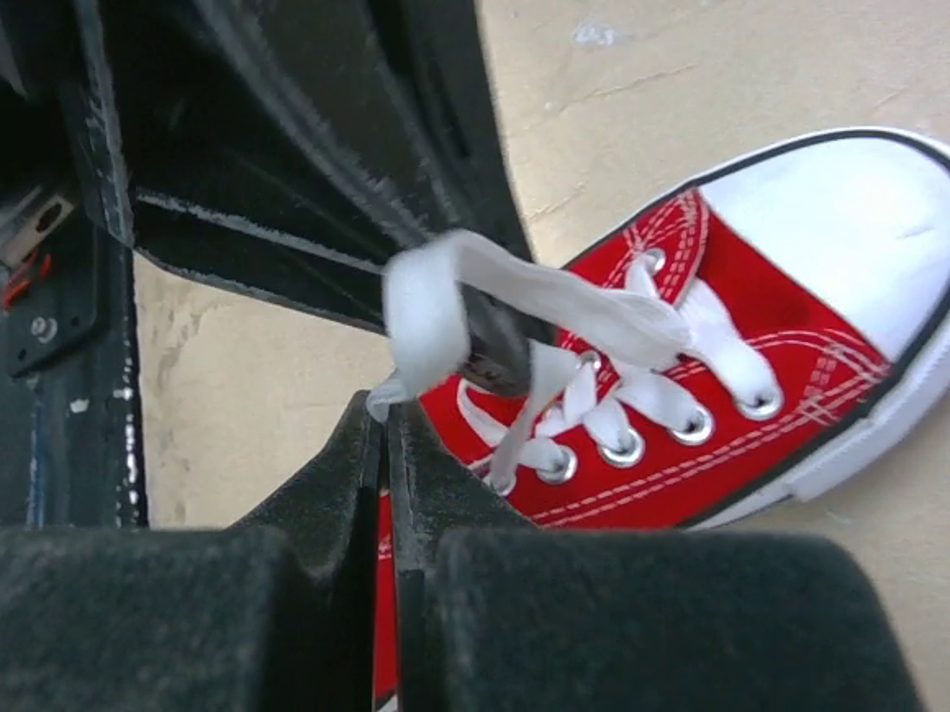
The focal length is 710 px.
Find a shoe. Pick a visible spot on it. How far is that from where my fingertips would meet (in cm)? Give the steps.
Where the fingertips would meet: at (383, 404), depth ≈ 15.0 cm
Shoe: at (775, 315), depth ≈ 16.3 cm
Forward = object depth - fingertip depth = 16.3 - 15.0 = 1.3 cm
Right of the fingertips ≈ 9.0 cm
Down from the fingertips ≈ -1.9 cm
Distance = sqrt(forward^2 + right^2 + down^2) = sqrt(1.3^2 + 9.0^2 + (-1.9)^2) = 9.3 cm
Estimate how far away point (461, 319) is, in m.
0.096
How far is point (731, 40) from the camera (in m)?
0.245
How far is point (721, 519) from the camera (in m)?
0.171
